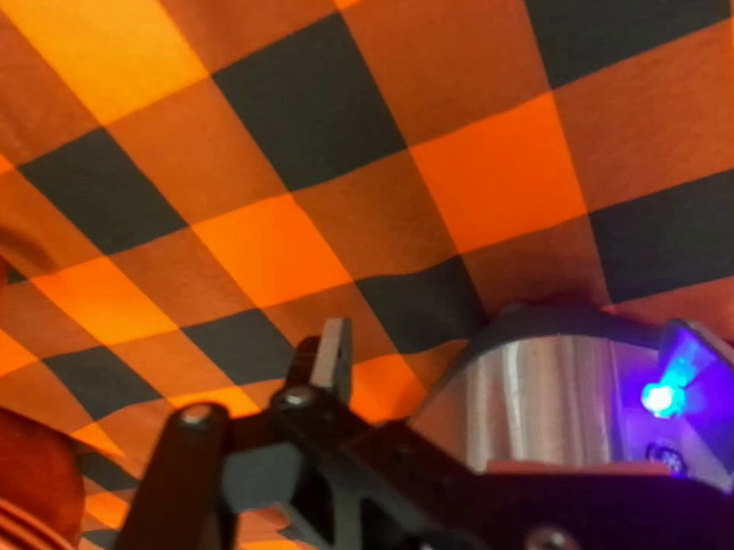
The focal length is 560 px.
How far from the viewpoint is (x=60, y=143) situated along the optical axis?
0.589 ft

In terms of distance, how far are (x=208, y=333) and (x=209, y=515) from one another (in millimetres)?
149

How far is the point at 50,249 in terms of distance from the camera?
0.697 feet

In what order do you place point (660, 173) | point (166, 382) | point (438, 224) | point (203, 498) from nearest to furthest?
point (203, 498), point (660, 173), point (438, 224), point (166, 382)

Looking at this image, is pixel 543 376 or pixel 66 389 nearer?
pixel 543 376

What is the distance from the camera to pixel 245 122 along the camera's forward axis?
0.162 metres

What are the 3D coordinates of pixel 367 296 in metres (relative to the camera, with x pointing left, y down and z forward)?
(0.000, 0.007, 0.198)

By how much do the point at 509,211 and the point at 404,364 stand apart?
3.26 inches

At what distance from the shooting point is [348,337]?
0.143 m

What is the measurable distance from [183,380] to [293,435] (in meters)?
0.163

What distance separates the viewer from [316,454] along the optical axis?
0.332 feet

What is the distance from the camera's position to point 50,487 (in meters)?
0.270

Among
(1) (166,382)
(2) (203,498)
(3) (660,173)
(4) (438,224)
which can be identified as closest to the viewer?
(2) (203,498)

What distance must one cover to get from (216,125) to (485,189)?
0.261ft

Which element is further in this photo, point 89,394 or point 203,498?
point 89,394

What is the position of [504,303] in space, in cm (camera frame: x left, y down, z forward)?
(-4.7, 1.0, 18.8)

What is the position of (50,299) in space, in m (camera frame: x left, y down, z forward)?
(0.126, 0.010, 0.231)

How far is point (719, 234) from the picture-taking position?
0.153 meters

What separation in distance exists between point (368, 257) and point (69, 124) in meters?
0.099

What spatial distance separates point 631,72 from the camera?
0.425 feet

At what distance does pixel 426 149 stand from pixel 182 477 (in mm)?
103

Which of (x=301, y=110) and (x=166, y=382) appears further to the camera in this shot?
(x=166, y=382)

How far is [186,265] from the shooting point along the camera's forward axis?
0.206m
